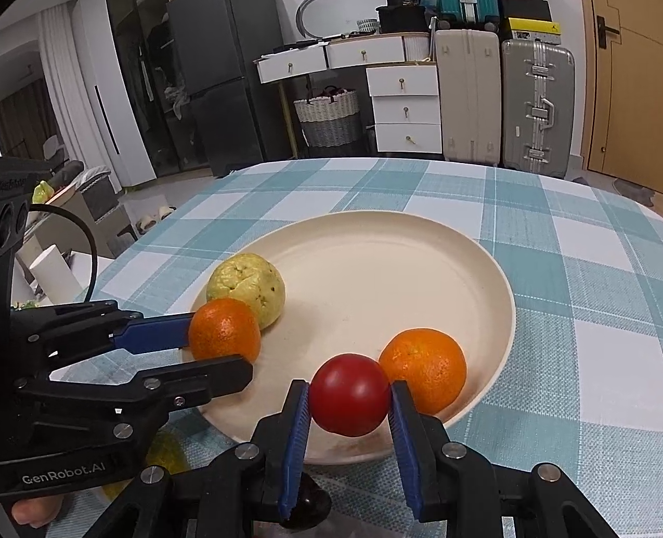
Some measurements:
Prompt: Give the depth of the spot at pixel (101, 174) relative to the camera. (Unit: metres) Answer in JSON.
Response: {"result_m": 1.278}

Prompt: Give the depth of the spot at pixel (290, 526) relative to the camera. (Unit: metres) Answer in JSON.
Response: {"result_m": 0.093}

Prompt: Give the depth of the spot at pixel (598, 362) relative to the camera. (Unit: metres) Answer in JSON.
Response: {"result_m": 0.131}

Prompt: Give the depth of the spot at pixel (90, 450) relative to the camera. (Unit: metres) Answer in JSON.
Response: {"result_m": 0.063}

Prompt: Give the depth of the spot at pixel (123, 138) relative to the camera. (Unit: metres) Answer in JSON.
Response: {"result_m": 2.335}

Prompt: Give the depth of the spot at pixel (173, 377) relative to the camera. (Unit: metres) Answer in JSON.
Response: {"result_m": 0.114}

